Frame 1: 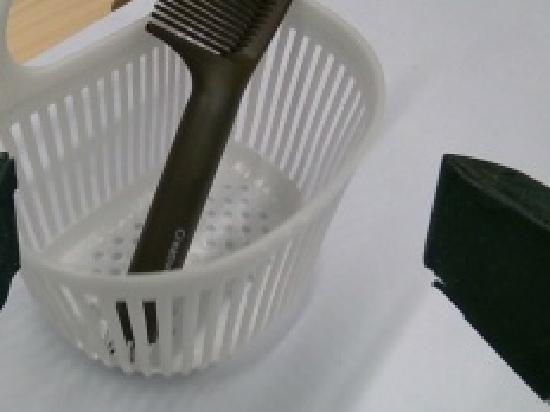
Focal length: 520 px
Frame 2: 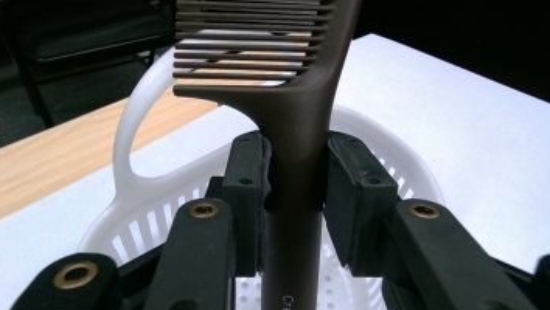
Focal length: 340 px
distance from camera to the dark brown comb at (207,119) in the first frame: 17.3 centimetres
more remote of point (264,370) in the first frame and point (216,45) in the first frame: point (264,370) in the first frame
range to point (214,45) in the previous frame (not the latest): 17.0 centimetres
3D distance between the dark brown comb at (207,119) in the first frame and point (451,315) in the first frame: 13.6 centimetres
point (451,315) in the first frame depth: 23.4 centimetres
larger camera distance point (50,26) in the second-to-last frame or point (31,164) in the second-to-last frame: point (50,26) in the second-to-last frame
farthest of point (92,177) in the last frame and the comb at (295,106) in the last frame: point (92,177) in the last frame
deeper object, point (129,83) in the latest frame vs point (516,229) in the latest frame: point (129,83) in the latest frame
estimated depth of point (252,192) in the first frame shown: 25.2 centimetres
